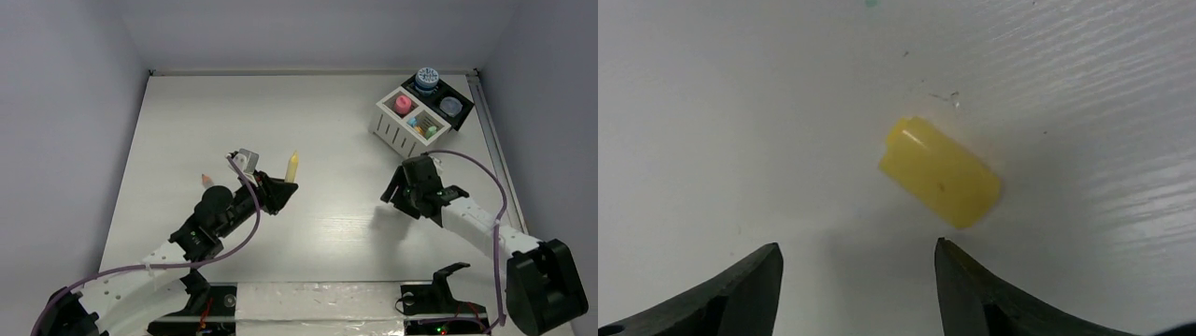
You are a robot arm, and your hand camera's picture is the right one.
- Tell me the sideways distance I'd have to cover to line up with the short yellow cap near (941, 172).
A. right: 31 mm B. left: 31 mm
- A
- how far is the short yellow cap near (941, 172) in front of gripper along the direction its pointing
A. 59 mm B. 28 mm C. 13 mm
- B
